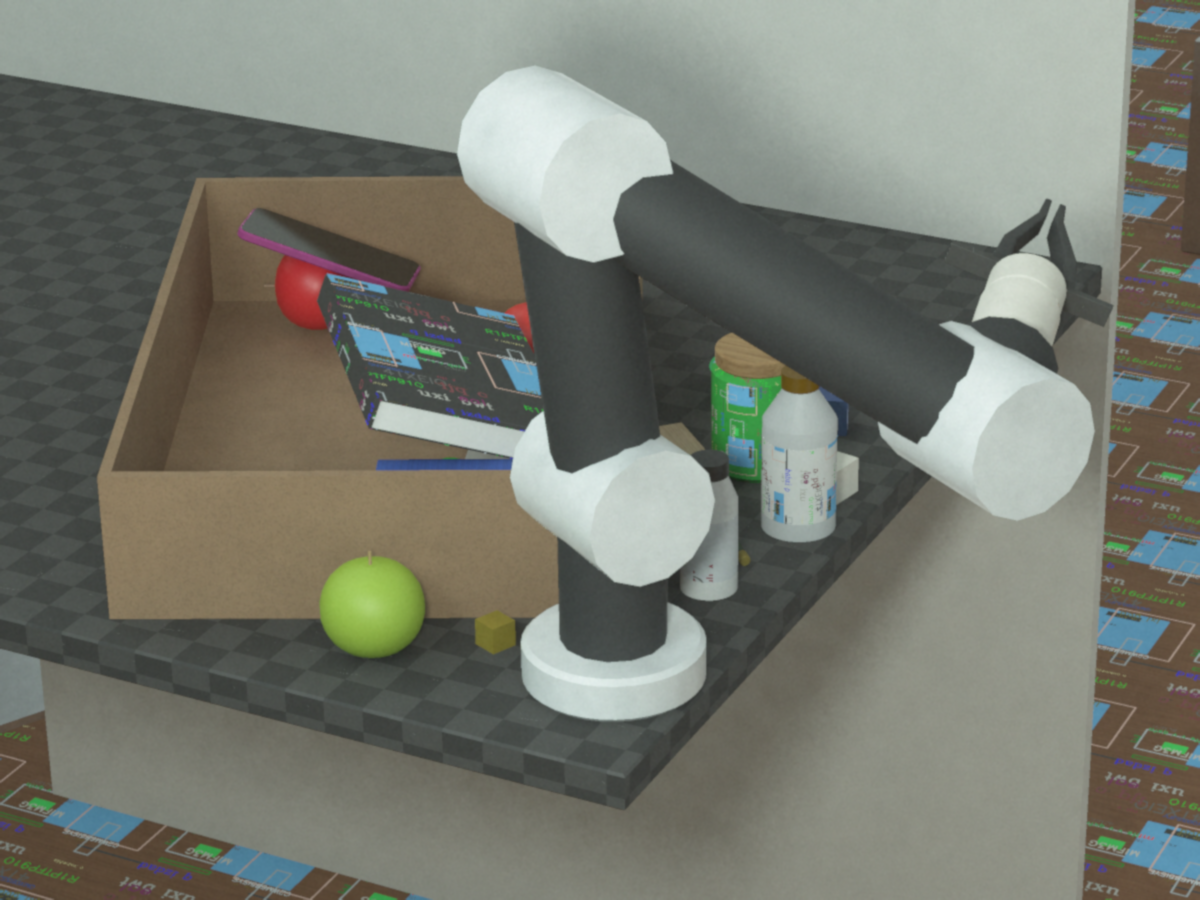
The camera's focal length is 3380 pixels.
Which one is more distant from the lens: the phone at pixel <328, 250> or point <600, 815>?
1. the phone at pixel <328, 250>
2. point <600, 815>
2. point <600, 815>
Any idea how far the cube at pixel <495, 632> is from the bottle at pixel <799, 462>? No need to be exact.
0.3 metres
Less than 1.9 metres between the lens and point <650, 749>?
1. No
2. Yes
1. No
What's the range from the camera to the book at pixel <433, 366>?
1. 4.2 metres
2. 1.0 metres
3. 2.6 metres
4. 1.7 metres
3. 2.6 metres
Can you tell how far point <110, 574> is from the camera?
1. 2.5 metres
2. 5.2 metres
1. 2.5 metres
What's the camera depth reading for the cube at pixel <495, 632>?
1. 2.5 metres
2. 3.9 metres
1. 2.5 metres
